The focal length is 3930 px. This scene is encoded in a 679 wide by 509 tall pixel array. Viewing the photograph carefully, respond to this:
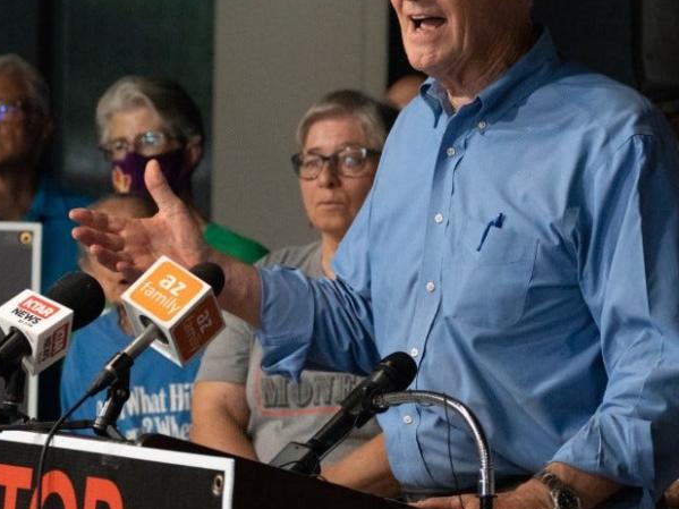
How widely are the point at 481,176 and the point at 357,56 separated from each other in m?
6.60

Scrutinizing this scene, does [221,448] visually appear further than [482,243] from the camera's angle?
Yes

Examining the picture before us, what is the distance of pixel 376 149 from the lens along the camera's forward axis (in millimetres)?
7875

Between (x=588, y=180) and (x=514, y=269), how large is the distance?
137mm

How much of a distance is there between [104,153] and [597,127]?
4.59 meters

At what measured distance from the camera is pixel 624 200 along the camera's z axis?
4.53 metres

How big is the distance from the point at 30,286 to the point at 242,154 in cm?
395

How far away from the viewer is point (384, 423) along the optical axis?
4.83 meters

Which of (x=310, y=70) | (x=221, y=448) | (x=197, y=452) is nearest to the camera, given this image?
(x=197, y=452)

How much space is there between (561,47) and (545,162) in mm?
8123

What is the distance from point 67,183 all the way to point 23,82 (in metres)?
2.75

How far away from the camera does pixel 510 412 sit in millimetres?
4602

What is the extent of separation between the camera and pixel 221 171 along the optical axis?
1159cm

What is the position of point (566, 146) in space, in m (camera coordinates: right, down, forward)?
(0.27, -0.13, 4.64)

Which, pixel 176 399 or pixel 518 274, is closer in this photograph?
pixel 518 274

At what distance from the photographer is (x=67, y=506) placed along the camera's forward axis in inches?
162

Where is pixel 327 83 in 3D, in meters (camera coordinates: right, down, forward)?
(-0.04, -0.50, 11.41)

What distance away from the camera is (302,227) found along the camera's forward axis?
11480 millimetres

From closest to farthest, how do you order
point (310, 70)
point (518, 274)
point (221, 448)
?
point (518, 274) → point (221, 448) → point (310, 70)

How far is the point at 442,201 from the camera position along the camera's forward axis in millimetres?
4821

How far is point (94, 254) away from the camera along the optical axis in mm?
4694

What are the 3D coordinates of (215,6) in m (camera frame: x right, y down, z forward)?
(-0.37, -0.75, 11.89)

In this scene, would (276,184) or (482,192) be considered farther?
(276,184)
